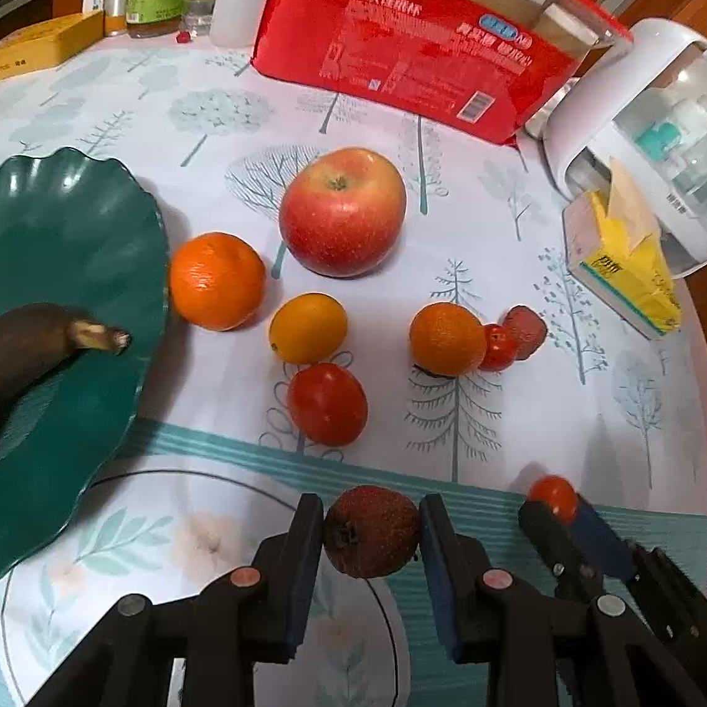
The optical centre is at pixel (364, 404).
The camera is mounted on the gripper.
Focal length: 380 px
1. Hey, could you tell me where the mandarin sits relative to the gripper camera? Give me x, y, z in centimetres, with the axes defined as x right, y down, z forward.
-6.0, -5.3, 14.0
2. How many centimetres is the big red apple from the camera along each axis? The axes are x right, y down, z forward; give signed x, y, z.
-1.1, -9.0, 15.8
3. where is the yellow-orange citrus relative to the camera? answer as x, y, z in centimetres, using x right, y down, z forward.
-2.4, -3.5, 16.0
